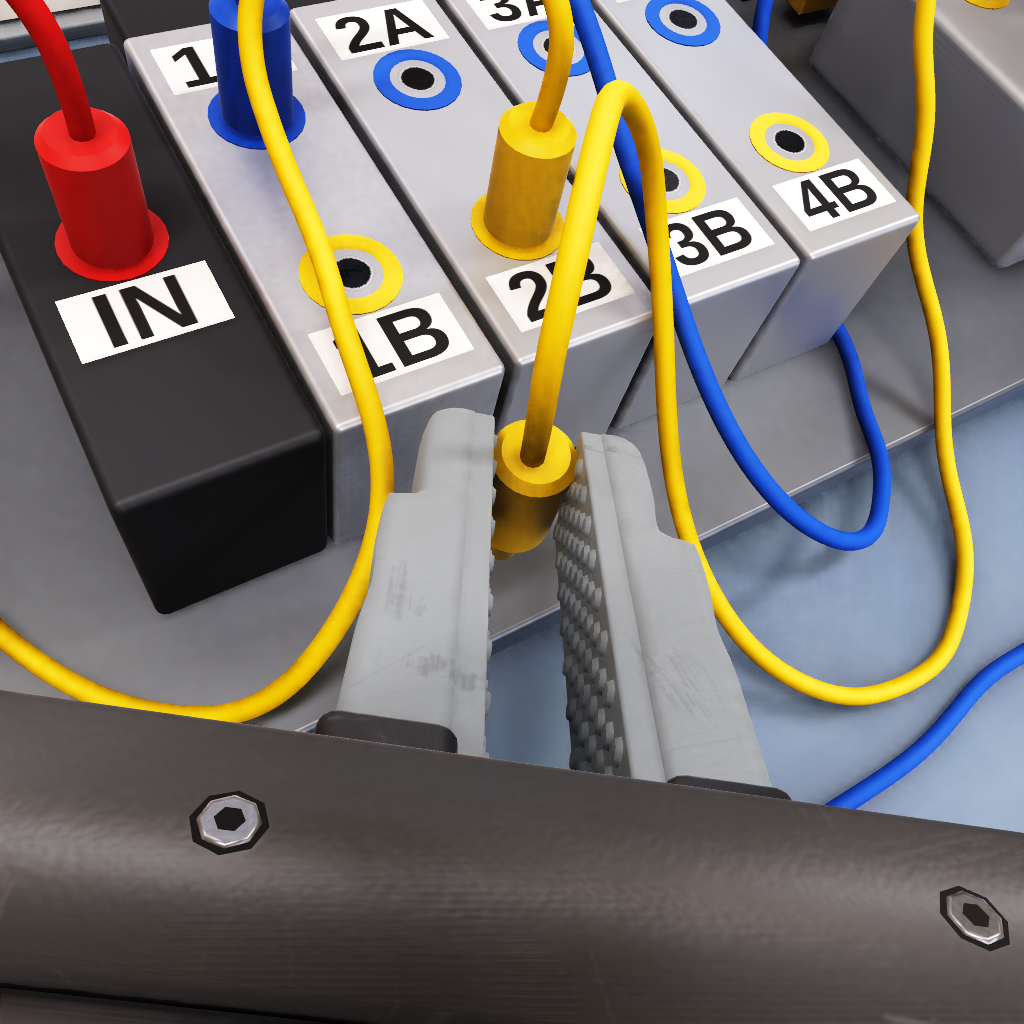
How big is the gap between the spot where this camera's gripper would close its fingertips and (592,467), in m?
0.018

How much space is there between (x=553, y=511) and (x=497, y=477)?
0.013 meters

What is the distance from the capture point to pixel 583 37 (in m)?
0.162

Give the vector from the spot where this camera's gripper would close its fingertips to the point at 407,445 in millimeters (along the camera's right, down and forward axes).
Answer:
(-22, -6, 18)

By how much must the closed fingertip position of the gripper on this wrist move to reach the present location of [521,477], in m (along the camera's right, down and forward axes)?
(-0.001, 0.001, -0.012)

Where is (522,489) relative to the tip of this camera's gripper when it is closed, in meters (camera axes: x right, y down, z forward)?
(-0.001, 0.003, -0.012)

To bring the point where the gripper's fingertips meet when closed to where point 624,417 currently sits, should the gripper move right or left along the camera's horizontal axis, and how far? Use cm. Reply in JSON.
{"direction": "right", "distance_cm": 2.4}

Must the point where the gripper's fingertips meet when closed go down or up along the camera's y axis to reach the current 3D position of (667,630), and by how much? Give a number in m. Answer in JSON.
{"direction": "down", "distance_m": 0.020}

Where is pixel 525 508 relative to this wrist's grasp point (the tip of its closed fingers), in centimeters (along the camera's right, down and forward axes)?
(0.0, 0.6, -0.8)

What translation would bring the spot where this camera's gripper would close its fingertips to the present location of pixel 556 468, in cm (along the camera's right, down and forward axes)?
(0.5, -0.1, -1.0)

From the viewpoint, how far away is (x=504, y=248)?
0.178 m

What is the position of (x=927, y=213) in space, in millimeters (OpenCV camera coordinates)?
(125, -90, 275)

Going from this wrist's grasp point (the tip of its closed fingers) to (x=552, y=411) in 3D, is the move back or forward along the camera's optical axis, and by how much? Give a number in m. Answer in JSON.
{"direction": "back", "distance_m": 0.026}

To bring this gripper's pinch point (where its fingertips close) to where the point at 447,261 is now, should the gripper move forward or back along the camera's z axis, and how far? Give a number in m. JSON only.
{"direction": "forward", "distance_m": 0.023}

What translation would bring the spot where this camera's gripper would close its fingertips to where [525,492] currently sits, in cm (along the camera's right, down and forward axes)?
(0.0, 0.3, -1.2)

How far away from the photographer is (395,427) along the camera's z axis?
0.162 meters

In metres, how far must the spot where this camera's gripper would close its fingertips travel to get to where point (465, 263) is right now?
0.048

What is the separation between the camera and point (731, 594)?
0.218m

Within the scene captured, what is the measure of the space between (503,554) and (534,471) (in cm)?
3.3
